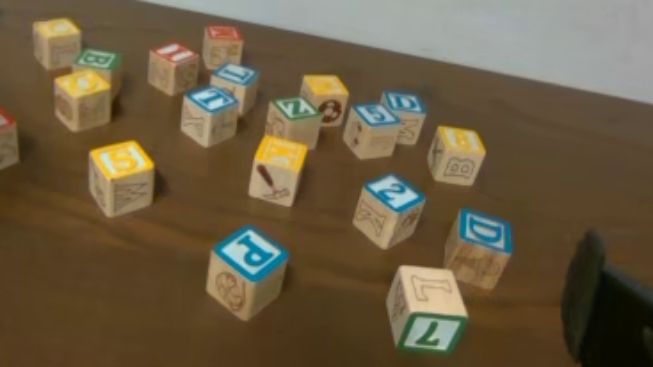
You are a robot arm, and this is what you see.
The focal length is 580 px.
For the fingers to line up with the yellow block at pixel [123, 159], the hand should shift 3.5 inches left.
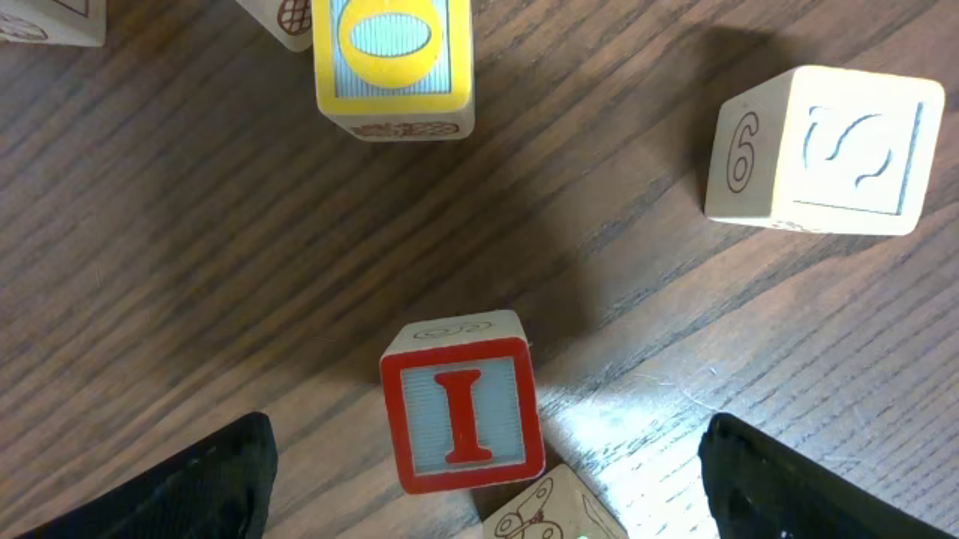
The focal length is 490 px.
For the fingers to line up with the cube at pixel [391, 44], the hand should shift 0.6 inches left.
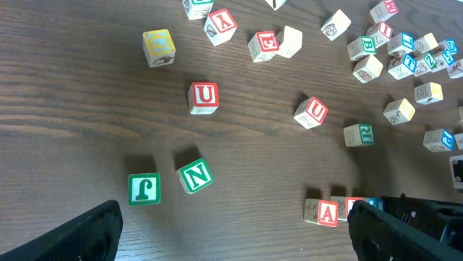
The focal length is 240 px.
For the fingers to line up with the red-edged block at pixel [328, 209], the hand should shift 4.8 inches right.
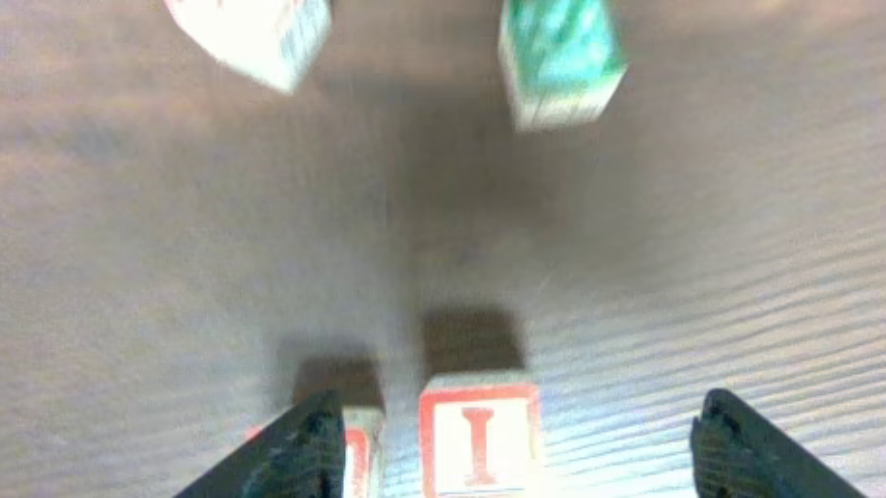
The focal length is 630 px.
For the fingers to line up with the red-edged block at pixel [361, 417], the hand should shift 1.7 inches left.
